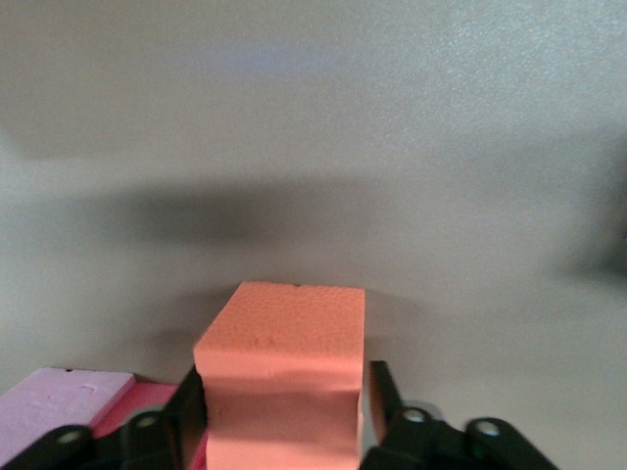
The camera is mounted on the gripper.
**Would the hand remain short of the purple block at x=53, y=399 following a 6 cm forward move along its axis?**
No.

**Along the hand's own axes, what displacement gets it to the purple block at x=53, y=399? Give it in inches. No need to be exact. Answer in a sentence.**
The TCP reaches the purple block at x=53, y=399 after a tool-frame translation of 5 in to the left, 1 in down and 1 in forward.

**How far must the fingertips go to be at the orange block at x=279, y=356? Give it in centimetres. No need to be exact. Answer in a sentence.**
The distance separating the orange block at x=279, y=356 from the fingertips is 4 cm.

